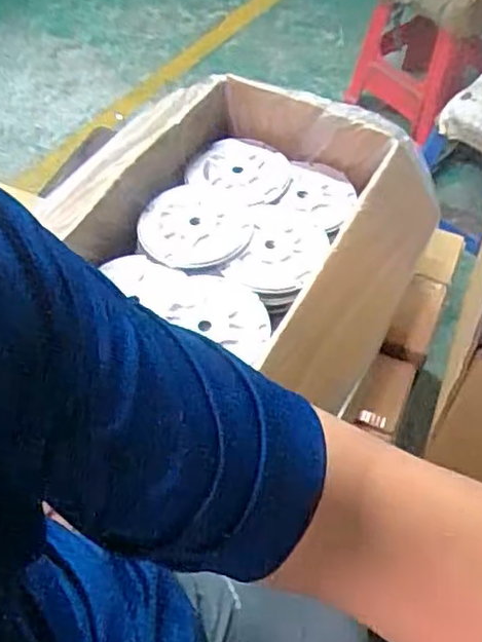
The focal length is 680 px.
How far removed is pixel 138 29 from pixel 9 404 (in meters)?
2.218

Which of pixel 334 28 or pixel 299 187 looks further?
pixel 334 28

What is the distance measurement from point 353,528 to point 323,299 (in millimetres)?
455

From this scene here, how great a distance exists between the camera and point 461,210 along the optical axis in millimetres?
1840

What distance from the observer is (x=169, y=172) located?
884 mm

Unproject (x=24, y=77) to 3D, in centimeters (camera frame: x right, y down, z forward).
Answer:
(-67.6, -76.0, 209.5)

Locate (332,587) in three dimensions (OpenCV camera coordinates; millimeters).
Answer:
(41, 121, 311)

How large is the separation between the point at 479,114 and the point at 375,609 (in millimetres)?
1546

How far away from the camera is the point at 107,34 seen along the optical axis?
7.329ft

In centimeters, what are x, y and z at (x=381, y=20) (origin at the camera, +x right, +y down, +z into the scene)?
(40.1, -85.9, 192.6)

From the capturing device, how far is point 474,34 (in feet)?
5.715

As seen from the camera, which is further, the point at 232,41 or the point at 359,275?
the point at 232,41

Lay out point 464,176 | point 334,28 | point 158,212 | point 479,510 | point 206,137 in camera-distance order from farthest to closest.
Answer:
point 334,28, point 464,176, point 206,137, point 158,212, point 479,510

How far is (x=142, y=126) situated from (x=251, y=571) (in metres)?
0.701

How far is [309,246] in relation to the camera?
2.717 ft

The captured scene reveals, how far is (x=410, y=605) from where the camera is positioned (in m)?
0.300

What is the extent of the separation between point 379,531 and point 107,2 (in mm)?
2279

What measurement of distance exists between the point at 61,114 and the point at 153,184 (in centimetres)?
139.1

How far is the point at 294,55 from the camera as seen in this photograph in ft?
7.322

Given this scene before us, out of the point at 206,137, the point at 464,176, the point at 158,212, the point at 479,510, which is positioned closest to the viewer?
the point at 479,510

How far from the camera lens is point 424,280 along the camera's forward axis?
38.85 inches

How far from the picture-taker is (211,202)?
848 millimetres

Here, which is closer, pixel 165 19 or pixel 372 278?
pixel 372 278
